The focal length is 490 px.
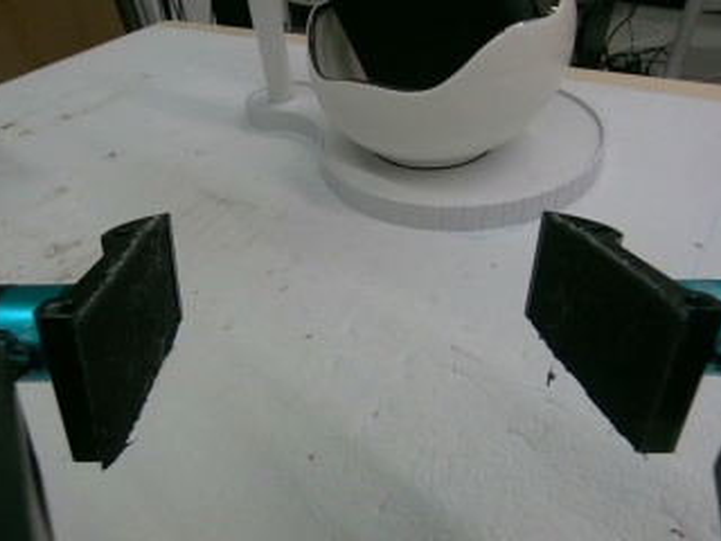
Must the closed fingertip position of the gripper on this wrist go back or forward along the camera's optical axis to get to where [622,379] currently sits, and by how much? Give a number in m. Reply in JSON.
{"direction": "back", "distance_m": 0.026}

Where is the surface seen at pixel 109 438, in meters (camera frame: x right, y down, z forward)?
(-0.041, 0.027, 0.075)

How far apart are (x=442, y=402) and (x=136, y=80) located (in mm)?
473

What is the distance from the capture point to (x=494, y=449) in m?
0.17

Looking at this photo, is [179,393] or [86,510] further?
[179,393]

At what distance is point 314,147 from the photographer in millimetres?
335

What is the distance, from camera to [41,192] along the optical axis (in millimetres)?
328

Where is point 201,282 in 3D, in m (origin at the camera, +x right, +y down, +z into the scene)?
(-0.080, 0.006, 0.240)

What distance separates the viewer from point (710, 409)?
172 millimetres

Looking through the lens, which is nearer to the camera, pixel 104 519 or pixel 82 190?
pixel 104 519

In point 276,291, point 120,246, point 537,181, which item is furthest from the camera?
point 537,181

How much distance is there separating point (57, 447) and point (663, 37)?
7.811 ft

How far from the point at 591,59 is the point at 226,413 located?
6.197 ft

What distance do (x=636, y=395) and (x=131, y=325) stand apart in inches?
3.40

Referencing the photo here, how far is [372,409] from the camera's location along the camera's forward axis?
18.0cm

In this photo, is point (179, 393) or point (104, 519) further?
point (179, 393)

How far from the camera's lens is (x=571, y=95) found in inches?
12.74

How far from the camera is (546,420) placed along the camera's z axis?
0.17 metres

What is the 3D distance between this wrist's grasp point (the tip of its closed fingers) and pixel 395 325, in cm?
9.9

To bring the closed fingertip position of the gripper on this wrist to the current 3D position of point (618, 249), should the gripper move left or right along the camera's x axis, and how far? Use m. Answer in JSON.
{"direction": "right", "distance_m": 0.048}

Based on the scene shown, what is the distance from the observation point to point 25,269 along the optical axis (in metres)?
0.26

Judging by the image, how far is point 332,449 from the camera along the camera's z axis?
0.17m

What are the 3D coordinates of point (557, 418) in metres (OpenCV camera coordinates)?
(0.066, 0.050, 0.172)

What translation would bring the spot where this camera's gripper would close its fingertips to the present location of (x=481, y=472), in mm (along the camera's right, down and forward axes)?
(40, 58, 48)

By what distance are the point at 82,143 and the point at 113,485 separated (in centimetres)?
31.9

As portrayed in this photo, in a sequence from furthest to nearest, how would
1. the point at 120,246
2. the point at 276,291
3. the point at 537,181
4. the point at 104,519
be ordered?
the point at 537,181, the point at 276,291, the point at 104,519, the point at 120,246

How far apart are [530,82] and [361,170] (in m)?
0.10
